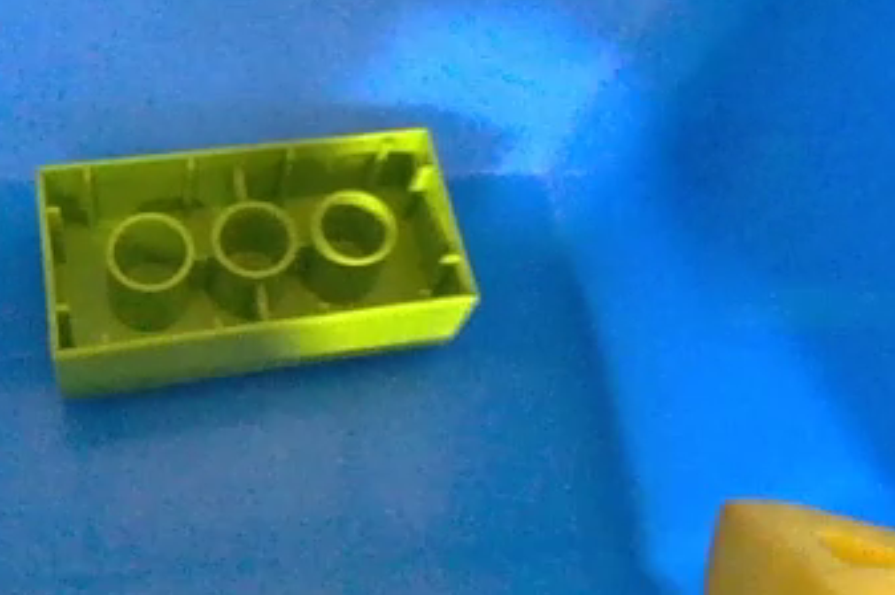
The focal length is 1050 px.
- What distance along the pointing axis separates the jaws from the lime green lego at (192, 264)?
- 66 mm
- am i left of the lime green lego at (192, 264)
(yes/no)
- no
